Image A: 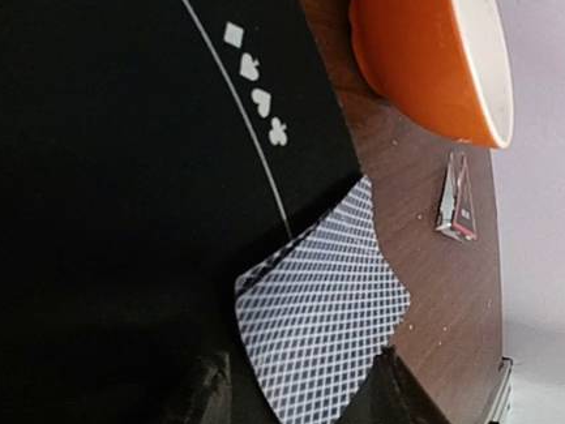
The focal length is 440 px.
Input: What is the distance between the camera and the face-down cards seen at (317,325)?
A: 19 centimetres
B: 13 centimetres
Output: B
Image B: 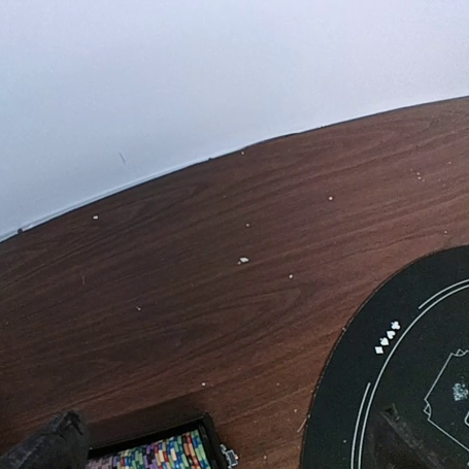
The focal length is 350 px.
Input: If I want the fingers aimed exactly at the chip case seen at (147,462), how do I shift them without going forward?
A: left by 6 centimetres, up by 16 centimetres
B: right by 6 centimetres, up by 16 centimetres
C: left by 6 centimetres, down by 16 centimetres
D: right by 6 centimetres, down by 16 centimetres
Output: C
